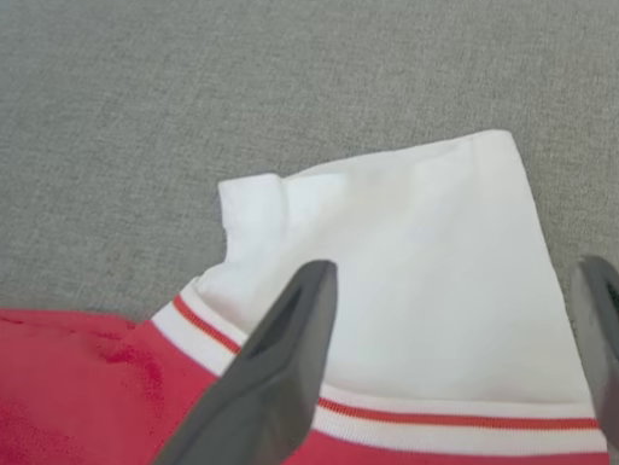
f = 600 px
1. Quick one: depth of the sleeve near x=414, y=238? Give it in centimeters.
22.1cm.
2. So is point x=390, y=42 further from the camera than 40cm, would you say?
No.
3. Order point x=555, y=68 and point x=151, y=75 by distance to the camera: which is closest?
Point x=555, y=68.
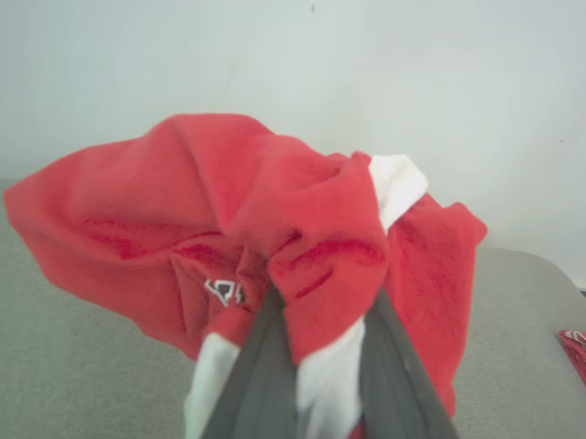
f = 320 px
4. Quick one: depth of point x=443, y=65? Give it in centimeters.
47.3cm.
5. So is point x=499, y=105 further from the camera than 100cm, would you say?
No.
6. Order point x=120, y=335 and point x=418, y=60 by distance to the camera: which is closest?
Point x=120, y=335.
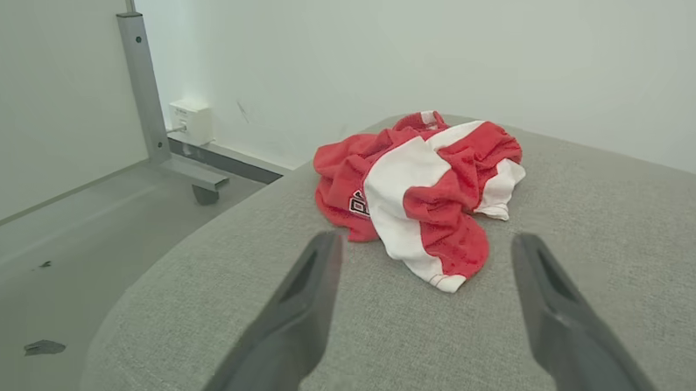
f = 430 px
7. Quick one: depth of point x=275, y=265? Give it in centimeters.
30.3cm.
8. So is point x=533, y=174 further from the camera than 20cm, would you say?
Yes.
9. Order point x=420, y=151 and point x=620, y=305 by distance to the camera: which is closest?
Point x=620, y=305.
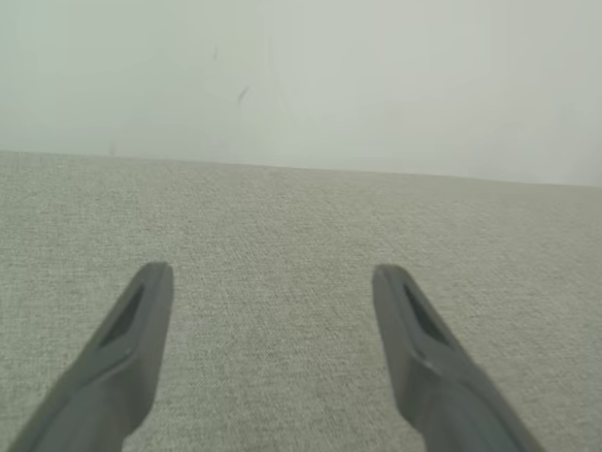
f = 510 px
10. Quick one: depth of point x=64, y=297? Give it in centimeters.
17.1cm.
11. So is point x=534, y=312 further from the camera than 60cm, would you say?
No.
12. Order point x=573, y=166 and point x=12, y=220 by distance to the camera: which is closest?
Point x=12, y=220.
